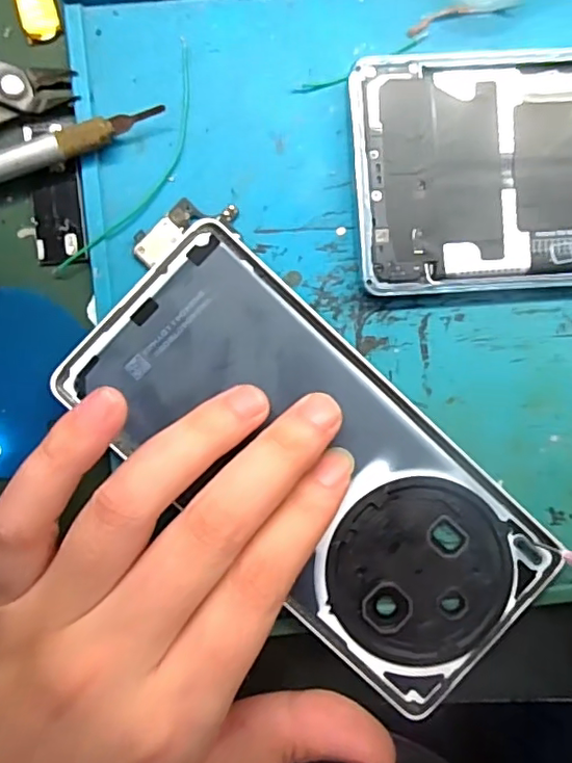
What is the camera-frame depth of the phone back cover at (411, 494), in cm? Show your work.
Edge pixels: (126, 293), (495, 645)
Actual size parallel to the image plane: about 16.4 cm
Size in the image = sqrt((495 - 126)^2 + (645 - 293)^2) = 510 px
Focal length: about 590 px
Distance = focal length * actual size / size in the image = 590 * 16.4 / 510 = 19.0 cm
